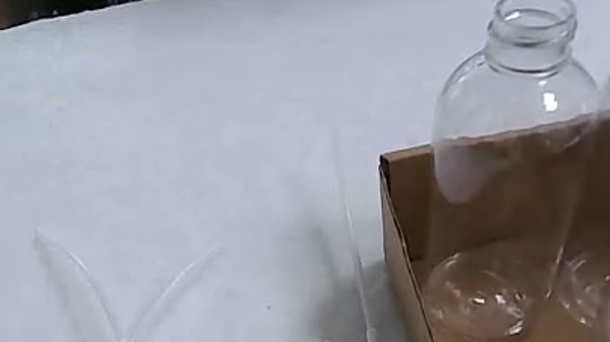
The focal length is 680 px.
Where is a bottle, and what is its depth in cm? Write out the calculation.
Position in the image: (505, 179)
Edges: (433, 146), (576, 181)
Size in pixels = sqrt((576 - 433)**2 + (181 - 146)**2) = 147 px
True size ~ 4.3 cm
Depth = focal length * true size / size in pixels = 680 * 4.3 / 147 = 19.9 cm
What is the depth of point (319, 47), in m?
0.36
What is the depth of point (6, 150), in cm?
34.8
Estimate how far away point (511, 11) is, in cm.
16.3
